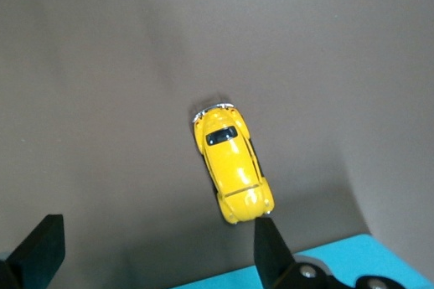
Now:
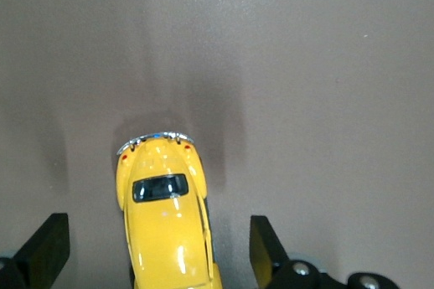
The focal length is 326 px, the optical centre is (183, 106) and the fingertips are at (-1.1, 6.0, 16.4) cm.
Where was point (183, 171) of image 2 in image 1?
[233, 124]
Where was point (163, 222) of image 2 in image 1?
[226, 155]
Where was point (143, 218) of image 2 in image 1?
[215, 154]
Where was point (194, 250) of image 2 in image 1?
[247, 166]
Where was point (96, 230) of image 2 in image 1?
[188, 169]
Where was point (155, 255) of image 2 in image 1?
[226, 174]
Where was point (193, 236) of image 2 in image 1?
[245, 159]
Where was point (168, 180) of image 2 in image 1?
[225, 131]
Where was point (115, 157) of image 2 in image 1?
[191, 125]
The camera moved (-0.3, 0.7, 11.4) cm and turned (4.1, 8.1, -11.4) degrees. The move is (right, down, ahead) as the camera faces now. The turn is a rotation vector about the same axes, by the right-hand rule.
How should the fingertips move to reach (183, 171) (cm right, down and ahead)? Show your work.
Match in image 1: (233, 124)
Lens distortion: small
Without the rotation = (233, 124) rotated by (-4.1, -8.1, 11.4) degrees = (180, 152)
Disparity in y = 152 - 171 = -19 px
Pixels from centre = 152 - 106 = 46 px
Depth = (focal length * move down - pixels from centre * move ahead) / disparity = (326 * 0.7 - 46 * 11.4) / (-19) = (228.2 - 524.4) / (-19) = -296.2 / (-19) = 15.6 cm
Right of the camera = (x - centre x) * depth / focal length = (183 - 183) * 15.6 / 326 = 0.0 cm
Down from the camera = (y - centre y) * depth / focal length = (171 - 106) * 15.6 / 326 = 3.1 cm
From the fingertips = (right, down, depth) - fingertips = (0.0, 3.1, 15.6) - (-1.1, 6.0, 16.4) = (1.1, -2.9, -0.8) cm
Would the fingertips close on that exact spot? no
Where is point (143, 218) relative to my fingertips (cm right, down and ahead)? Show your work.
Match in image 1: (215, 154)
Lens distortion: small
Without the rotation = (215, 154) rotated by (-4.1, -8.1, 11.4) degrees = (157, 179)
Disparity in y = 179 - 218 = -39 px
Pixels from centre = 179 - 106 = 73 px
Depth = (focal length * move down - pixels from centre * move ahead) / disparity = (326 * 0.7 - 73 * 11.4) / (-39) = (228.2 - 832.2) / (-39) = -604 / (-39) = 15.5 cm
Right of the camera = (x - centre x) * depth / focal length = (143 - 183) * 15.5 / 326 = -1.9 cm
Down from the camera = (y - centre y) * depth / focal length = (218 - 106) * 15.5 / 326 = 5.3 cm
From the fingertips = (right, down, depth) - fingertips = (-1.9, 5.3, 15.5) - (-1.1, 6.0, 16.4) = (-0.8, -0.7, -0.9) cm
Would the fingertips close on that exact spot? yes
